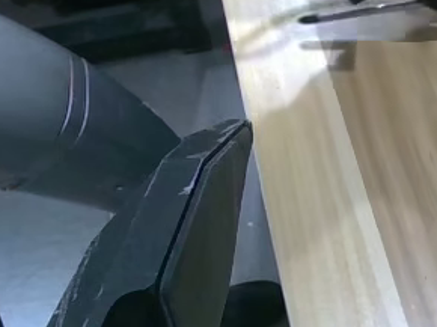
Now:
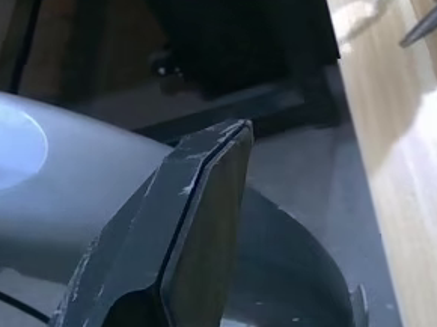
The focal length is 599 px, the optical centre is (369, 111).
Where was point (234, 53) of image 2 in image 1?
out of view
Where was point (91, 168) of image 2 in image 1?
out of view
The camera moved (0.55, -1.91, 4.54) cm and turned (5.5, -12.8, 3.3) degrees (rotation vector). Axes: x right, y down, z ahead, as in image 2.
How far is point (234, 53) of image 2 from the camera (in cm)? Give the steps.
Match in image 1: out of view, so can't triangulate
Depth ≈ 108.2 cm
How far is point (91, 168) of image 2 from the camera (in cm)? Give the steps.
Match in image 1: out of view, so can't triangulate
Depth ≈ 32.9 cm
